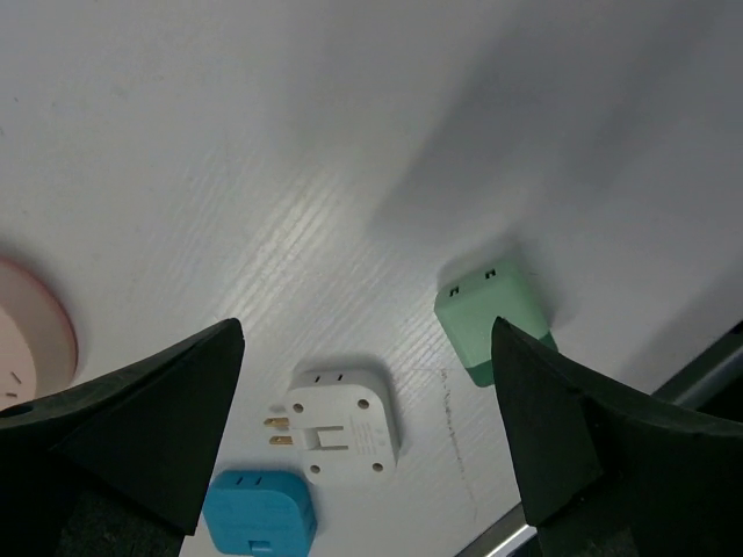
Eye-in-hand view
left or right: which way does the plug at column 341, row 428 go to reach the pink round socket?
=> left
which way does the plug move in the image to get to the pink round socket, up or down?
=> up
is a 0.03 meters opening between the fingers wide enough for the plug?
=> No
